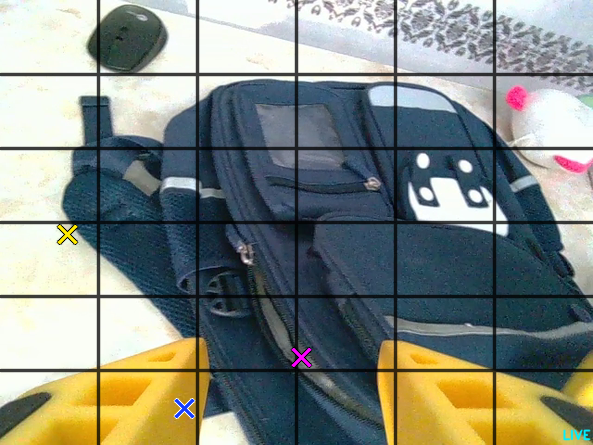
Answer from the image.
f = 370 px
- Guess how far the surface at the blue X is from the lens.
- 7.6 centimeters
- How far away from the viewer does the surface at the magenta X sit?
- 21.5 centimeters
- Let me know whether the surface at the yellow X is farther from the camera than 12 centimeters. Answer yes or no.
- yes
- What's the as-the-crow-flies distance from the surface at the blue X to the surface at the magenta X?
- 14.7 centimeters
